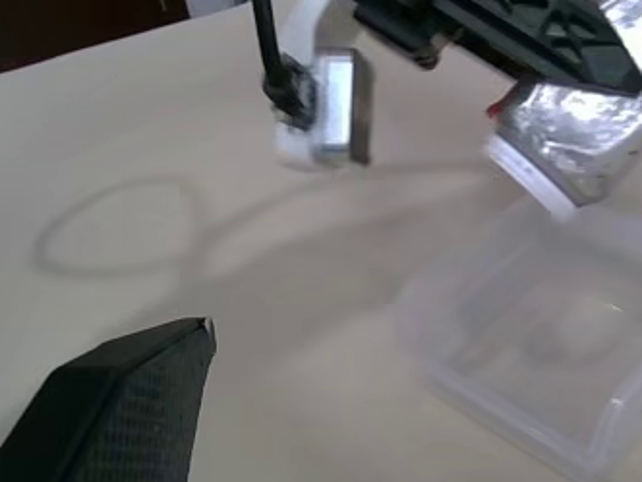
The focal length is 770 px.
Q: What is the direct line distance between pixel (105, 372) and pixel (434, 10)? Report lengths in centimeters. Number only.
A: 20.1
Q: Estimate how far pixel (186, 237) lies from pixel (536, 82) in the physical scene. Report lengths in centimeters. Number only.
A: 24.7
Q: For pixel (105, 372) and pixel (536, 82), which is farther from the camera?
A: pixel (536, 82)
Q: Of pixel (16, 455) and pixel (434, 10), which sits deeper in the scene?
A: pixel (434, 10)
Q: Pixel (579, 289) nearer to the lens than pixel (186, 237)?
A: Yes
Q: So is pixel (20, 475) further from the camera than 2.9 cm, would you say?
A: Yes
